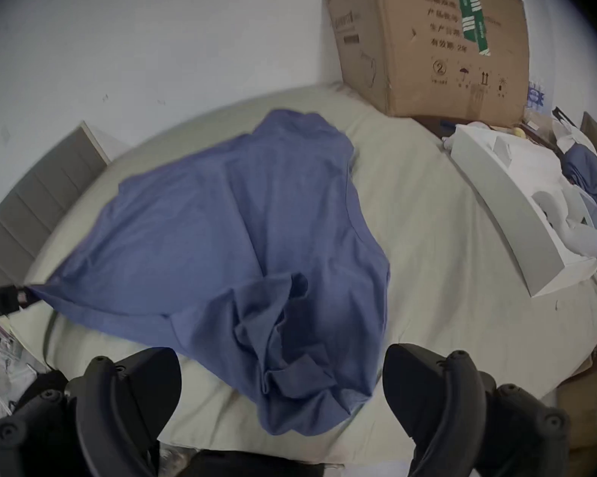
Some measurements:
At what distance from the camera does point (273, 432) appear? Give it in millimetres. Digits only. 114
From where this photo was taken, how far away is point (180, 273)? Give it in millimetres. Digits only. 240
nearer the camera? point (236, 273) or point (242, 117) point (236, 273)
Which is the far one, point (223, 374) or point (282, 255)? point (282, 255)
